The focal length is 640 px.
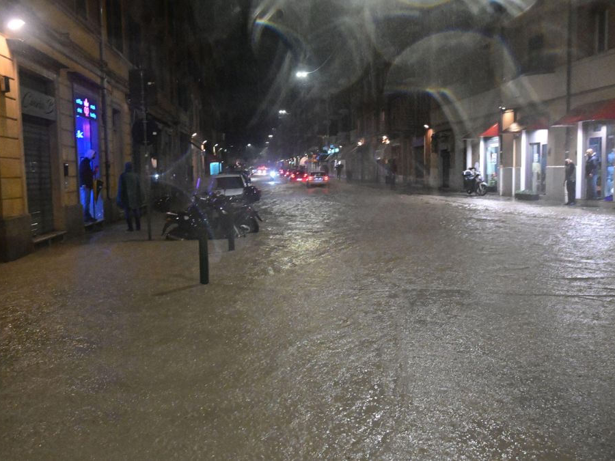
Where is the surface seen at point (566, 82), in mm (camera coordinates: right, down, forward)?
(10011, -5696, 24655)

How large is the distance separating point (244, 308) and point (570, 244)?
767cm

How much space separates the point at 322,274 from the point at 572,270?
3.78m

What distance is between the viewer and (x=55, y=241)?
14.2 metres

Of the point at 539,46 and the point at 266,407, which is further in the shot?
the point at 539,46

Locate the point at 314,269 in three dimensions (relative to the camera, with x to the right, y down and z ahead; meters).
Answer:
(0.11, 0.62, 10.15)

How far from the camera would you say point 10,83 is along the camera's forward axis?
38.5ft

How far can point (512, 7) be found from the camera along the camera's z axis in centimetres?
2905

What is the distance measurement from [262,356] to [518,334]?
2530mm

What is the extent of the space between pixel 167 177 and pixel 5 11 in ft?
79.3

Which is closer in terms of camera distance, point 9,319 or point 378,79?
point 9,319

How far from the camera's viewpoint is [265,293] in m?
8.39

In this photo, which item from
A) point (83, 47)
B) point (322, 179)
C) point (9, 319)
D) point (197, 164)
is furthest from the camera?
point (197, 164)

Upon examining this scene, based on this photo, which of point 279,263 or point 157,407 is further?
point 279,263

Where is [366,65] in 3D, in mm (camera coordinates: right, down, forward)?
(5789, -16114, 62698)

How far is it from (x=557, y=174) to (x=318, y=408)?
23.3m

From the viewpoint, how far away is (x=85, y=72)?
55.8 feet

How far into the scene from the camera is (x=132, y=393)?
4833mm

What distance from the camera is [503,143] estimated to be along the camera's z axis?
31.0m

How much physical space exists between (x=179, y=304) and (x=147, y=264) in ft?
10.9

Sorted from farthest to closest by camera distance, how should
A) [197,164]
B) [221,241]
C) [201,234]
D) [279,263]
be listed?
[197,164]
[221,241]
[279,263]
[201,234]

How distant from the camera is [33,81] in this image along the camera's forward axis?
1356cm

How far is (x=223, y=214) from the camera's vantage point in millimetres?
14276
